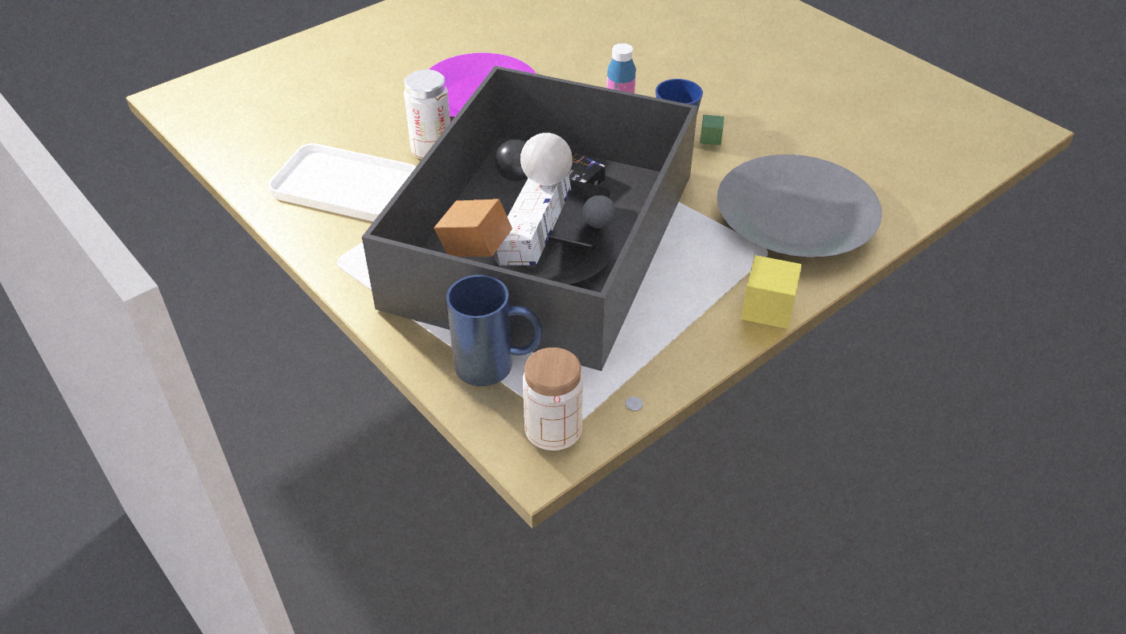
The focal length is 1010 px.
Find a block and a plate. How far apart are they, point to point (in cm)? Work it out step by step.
Block: at (770, 291), depth: about 120.9 cm
Plate: at (799, 205), depth: about 140.7 cm
Difference in the image plane: about 14.9 cm
Depth difference = 140.7 - 120.9 = 19.8 cm
Distance = sqrt(difference in the image plane^2 + depth difference^2) = sqrt(14.9^2 + 19.8^2) = 24.8 cm
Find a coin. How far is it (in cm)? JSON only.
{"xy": [634, 404], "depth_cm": 115.6}
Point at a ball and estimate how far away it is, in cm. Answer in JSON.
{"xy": [599, 212], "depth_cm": 128.1}
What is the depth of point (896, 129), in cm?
154.3
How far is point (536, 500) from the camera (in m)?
1.066
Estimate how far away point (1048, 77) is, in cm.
331.9
